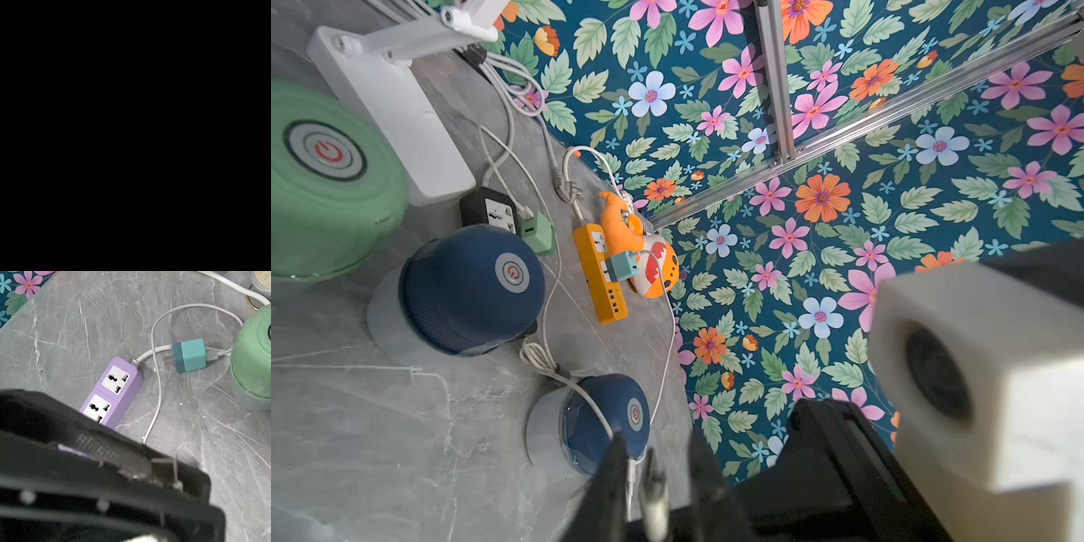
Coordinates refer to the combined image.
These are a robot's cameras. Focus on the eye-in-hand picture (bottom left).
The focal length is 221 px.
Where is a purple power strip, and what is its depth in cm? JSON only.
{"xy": [111, 392], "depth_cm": 32.7}
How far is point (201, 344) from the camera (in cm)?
30.4
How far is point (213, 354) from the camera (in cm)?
32.6
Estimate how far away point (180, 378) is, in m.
0.342
